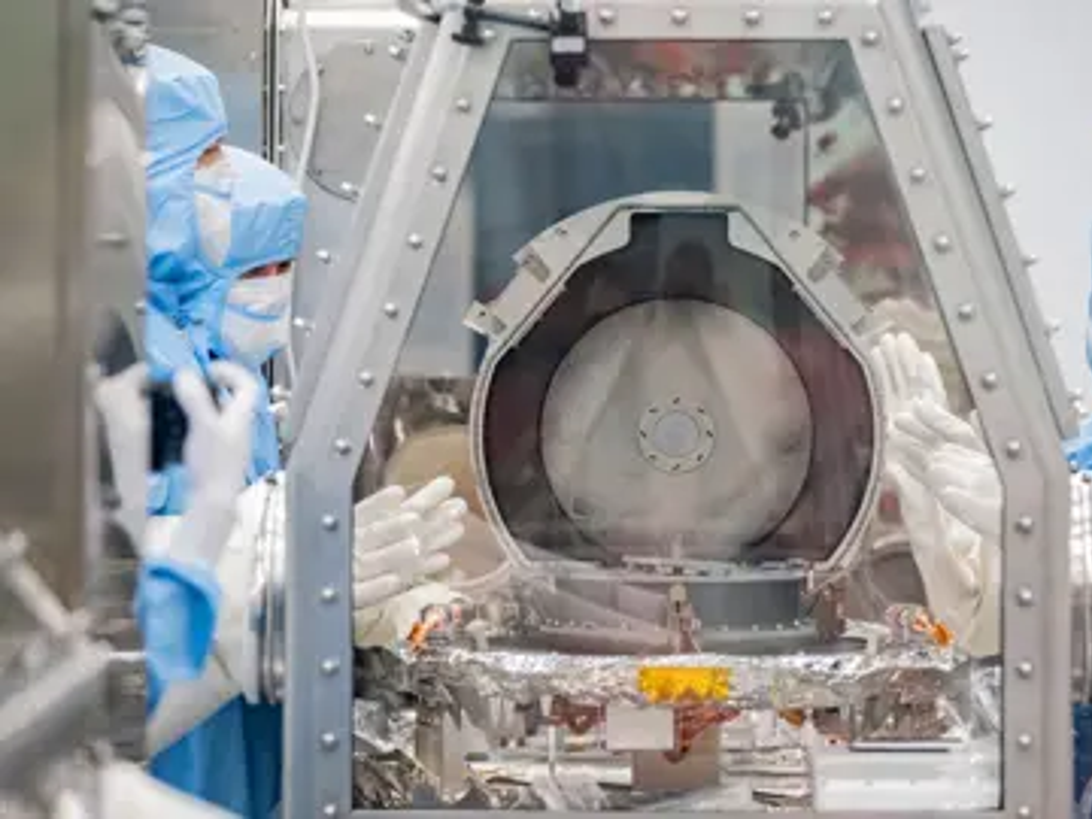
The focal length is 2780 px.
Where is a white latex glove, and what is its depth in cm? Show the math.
Pixel: (213, 462)
Edges: (195, 562), (229, 365)
Span in the image = √((229 - 195)² + (562 - 365)²) = 200 px
Real span ≈ 22.3 cm
Distance = focal length × real span / span in the image = 2780 × 22.3 / 200 = 310.0 cm
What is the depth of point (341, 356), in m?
3.111
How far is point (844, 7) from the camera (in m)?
3.136
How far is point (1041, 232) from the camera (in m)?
5.939
